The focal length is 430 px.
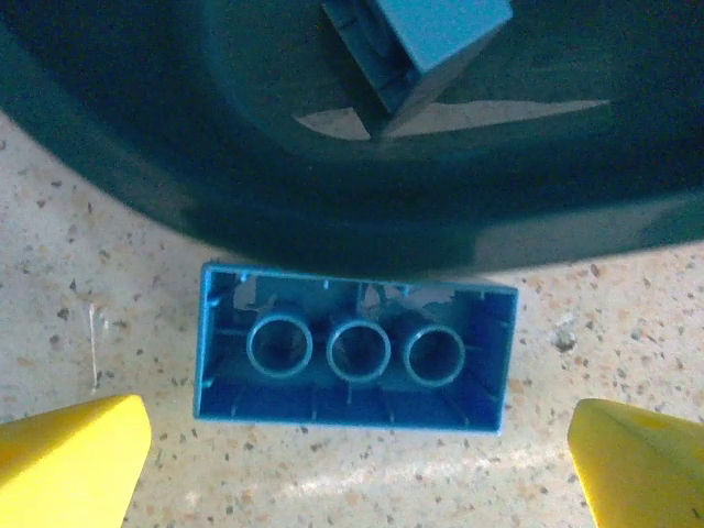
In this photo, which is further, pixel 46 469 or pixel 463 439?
pixel 463 439

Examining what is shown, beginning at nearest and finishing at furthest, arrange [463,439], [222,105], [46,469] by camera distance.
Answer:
[46,469] → [222,105] → [463,439]

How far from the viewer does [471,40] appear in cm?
7.1

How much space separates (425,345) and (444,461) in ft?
0.132

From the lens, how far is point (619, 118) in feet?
0.335

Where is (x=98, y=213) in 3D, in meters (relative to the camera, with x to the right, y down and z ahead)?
(-0.060, -0.012, 0.101)

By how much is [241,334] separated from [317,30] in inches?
2.79

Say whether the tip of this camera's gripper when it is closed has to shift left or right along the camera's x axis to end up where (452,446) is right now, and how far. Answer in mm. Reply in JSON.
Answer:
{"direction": "right", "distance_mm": 26}

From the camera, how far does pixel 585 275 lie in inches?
4.48

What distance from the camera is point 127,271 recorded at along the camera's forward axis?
4.04 inches

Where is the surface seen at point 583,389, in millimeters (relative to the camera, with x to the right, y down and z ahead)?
(64, 35, 117)

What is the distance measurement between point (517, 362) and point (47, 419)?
0.107 meters

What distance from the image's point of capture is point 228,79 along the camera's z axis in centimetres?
9.5

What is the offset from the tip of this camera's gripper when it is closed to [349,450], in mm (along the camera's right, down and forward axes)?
(-2, 15, 19)

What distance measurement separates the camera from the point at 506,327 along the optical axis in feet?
0.287

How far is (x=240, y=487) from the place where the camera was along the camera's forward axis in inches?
4.33

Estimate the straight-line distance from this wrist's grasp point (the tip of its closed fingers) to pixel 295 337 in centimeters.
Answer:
2.3

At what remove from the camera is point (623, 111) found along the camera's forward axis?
0.102 meters

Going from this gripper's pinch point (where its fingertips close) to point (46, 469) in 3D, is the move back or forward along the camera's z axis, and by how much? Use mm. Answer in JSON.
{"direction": "back", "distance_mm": 28}

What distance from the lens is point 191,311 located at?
105 mm

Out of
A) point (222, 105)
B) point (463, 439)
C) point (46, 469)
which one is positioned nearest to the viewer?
point (46, 469)

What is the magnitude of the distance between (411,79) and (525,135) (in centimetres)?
4.0

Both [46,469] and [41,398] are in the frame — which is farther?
[41,398]

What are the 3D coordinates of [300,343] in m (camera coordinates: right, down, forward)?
(-0.011, 0.018, 0.094)

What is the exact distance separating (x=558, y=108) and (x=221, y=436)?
0.116m

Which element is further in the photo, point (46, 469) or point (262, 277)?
point (262, 277)

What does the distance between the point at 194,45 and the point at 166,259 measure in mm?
48
